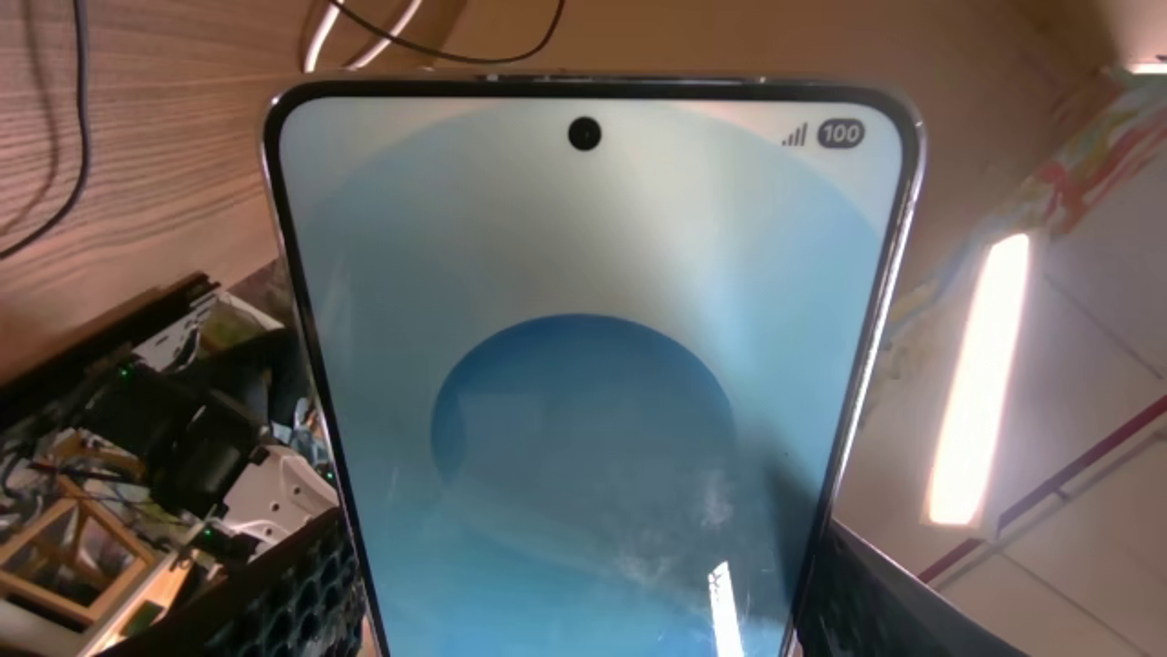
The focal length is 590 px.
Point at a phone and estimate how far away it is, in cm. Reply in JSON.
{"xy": [593, 252], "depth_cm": 6.8}
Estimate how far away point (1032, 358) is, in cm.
300.4
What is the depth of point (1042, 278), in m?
3.03
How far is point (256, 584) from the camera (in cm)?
6.7
